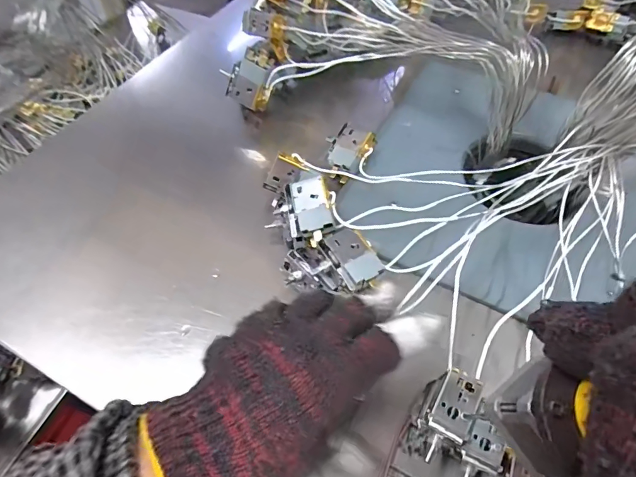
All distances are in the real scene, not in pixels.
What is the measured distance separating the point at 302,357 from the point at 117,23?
129.7 cm

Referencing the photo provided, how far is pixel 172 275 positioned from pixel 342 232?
1.033 feet

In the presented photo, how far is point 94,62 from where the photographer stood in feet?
2.948

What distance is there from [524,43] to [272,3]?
0.272 meters

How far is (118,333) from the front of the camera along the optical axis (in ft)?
1.760

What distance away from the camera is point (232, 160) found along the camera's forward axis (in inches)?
23.16

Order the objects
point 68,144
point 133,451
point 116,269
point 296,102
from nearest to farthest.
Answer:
point 133,451 < point 68,144 < point 116,269 < point 296,102

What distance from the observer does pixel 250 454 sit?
21.3 centimetres

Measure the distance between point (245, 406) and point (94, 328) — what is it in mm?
376

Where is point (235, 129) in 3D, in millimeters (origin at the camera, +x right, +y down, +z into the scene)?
(-115, -152, 583)

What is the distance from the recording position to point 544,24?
0.606 metres

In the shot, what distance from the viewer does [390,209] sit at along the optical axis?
382mm

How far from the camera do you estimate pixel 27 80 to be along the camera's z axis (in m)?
0.737

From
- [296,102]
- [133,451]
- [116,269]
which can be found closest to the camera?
[133,451]

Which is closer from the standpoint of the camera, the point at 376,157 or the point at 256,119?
the point at 376,157

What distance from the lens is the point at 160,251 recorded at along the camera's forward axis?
21.92 inches

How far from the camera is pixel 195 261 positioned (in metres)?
0.591

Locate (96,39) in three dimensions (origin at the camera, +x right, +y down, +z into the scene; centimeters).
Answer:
(-45.8, -41.3, 86.6)

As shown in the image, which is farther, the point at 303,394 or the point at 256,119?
the point at 256,119

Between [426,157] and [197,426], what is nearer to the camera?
[197,426]

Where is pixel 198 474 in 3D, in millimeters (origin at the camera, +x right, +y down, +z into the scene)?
(-59, 116, 205)

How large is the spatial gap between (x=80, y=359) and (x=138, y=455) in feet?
1.153

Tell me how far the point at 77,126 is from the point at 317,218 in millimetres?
308
